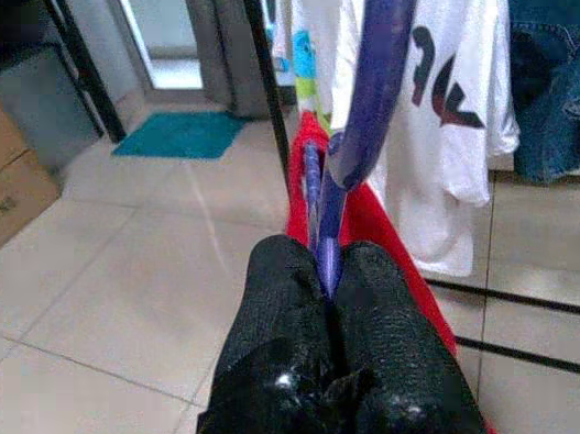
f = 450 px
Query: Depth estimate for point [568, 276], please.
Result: About 97.4 centimeters from the camera.
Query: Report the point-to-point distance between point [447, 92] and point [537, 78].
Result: approx 12.3 centimeters
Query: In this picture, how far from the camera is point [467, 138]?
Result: Around 52.0 centimeters.
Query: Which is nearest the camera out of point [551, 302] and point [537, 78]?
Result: Point [537, 78] is nearer the lens.
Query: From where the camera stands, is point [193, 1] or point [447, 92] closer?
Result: Should be point [447, 92].
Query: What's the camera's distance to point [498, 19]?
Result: Maybe 45.9 centimeters.
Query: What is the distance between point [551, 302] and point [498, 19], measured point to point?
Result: Approximately 69.1 centimeters.
